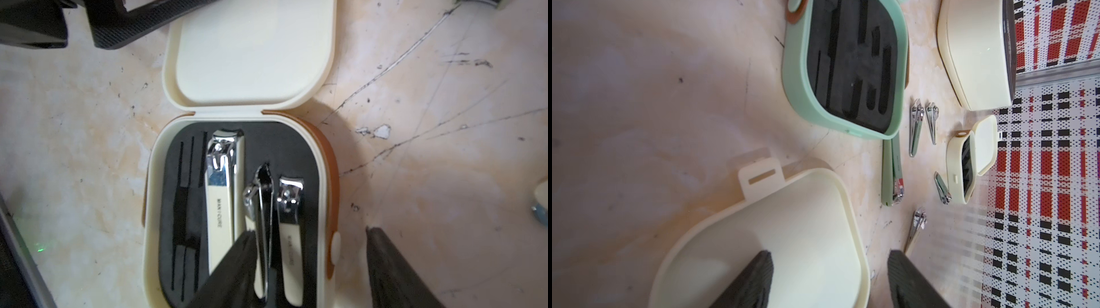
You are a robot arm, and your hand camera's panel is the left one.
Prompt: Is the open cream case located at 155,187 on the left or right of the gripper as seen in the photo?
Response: left

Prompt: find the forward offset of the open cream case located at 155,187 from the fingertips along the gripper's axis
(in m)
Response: roughly 0.04 meters

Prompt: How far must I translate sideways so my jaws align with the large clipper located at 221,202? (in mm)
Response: left by 41 millimeters

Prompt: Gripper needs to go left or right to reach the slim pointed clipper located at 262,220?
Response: left

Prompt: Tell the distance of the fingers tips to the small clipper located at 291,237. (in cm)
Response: roughly 1 centimeter

